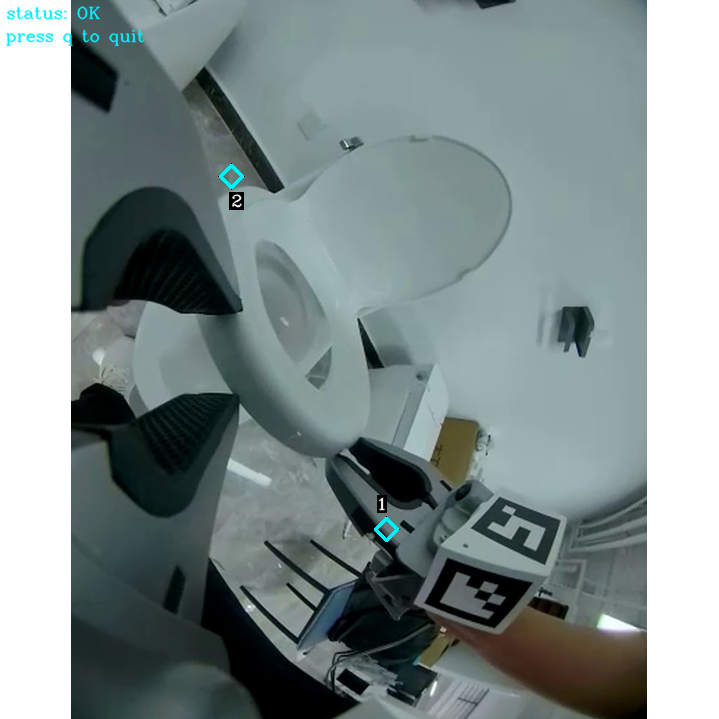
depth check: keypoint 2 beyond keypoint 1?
Yes.

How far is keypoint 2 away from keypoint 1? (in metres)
1.098 meters.

